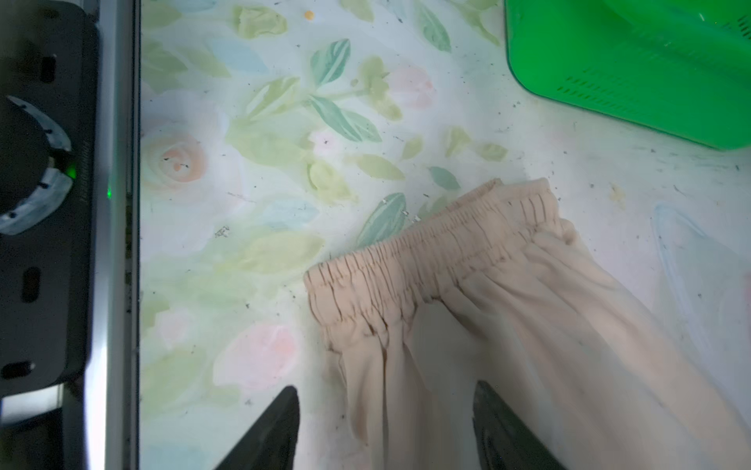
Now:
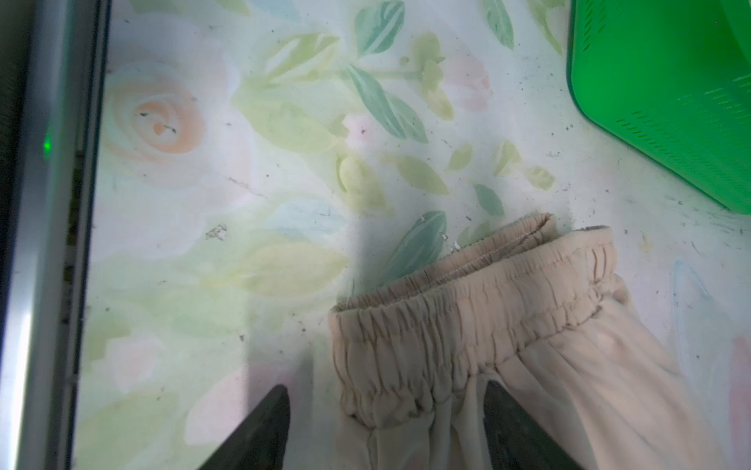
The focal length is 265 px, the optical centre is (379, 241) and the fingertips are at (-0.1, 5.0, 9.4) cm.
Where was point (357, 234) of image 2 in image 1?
[329, 220]
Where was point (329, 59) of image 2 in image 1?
[293, 94]
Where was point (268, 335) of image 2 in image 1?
[267, 302]
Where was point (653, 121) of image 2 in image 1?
[588, 82]
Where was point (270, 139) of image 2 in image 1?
[254, 160]
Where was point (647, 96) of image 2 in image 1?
[572, 63]
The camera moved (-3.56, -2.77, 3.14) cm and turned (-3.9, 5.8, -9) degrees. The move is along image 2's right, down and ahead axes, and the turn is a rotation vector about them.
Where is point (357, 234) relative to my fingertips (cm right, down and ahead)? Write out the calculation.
Same point in image 1: (329, 220)
Lens distortion: small
Without the rotation = (329, 220) rotated by (3.9, -5.8, 9) degrees = (306, 191)
Parallax in x = 306 - 357 = -51 px
Pixels from centre = 306 - 379 = -73 px
Depth = (focal length * move right - pixels from centre * move ahead) / parallax = (265 * (-3.56) - (-73) * 3.14) / (-51) = (-943.4 - (-229.22)) / (-51) = -714.18 / (-51) = 14.0 cm
Right of the camera = (x - centre x) * depth / focal length = (357 - 379) * 14.0 / 265 = -1.2 cm
Down from the camera = (y - centre y) * depth / focal length = (234 - 241) * 14.0 / 265 = -0.4 cm
Offset = (right, down, depth) - fingertips = (-1.2, -0.4, 14.0) - (-0.1, 5.0, 9.4) = (-1.1, -5.4, 4.6) cm
Would the fingertips close on that exact spot? no
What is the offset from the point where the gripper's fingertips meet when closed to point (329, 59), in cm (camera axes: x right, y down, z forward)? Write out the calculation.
Same point in image 1: (293, 94)
Lens distortion: small
Without the rotation = (293, 94) rotated by (3.9, -5.8, 9) degrees = (286, 49)
Parallax in x = 286 - 329 = -43 px
Pixels from centre = 286 - 379 = -93 px
Depth = (focal length * move right - pixels from centre * move ahead) / parallax = (265 * (-3.56) - (-93) * 3.14) / (-43) = (-943.4 - (-292.02)) / (-43) = -651.38 / (-43) = 15.1 cm
Right of the camera ≈ -2.9 cm
Down from the camera ≈ -9.7 cm
Offset = (right, down, depth) - fingertips = (-2.9, -9.7, 15.1) - (-0.1, 5.0, 9.4) = (-2.8, -14.7, 5.7) cm
Would the fingertips close on that exact spot? no
